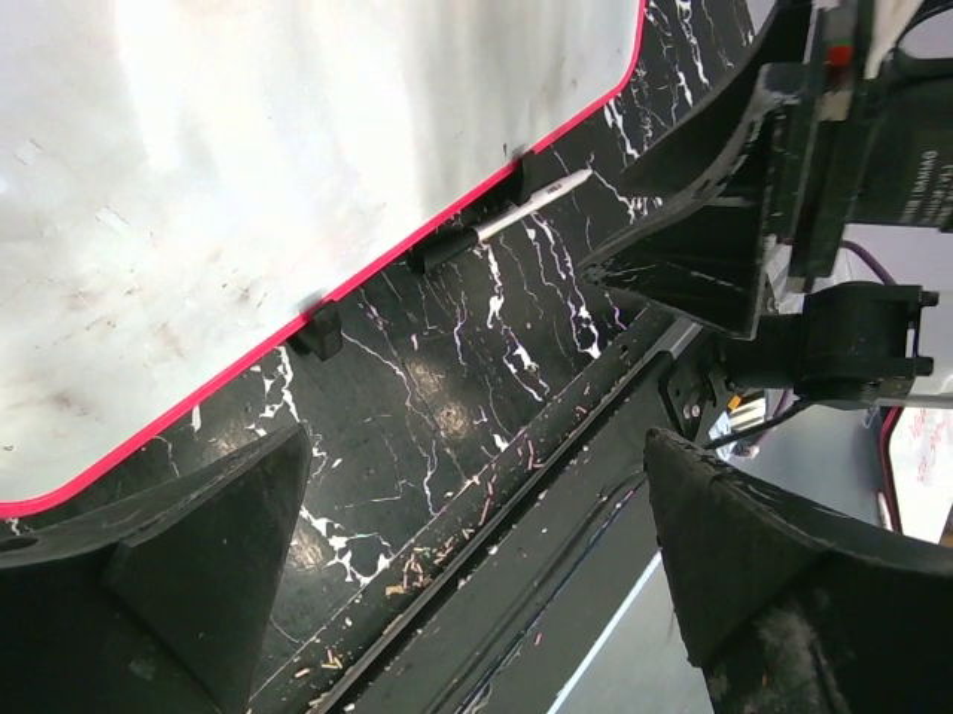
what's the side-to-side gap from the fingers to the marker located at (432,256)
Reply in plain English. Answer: Relative to the jaws, the side-to-side position of the marker is 0.025 m to the left.
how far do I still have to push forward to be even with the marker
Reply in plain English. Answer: Projected onto the approach axis, the distance from the fingertips to the marker comes to 0.170 m.
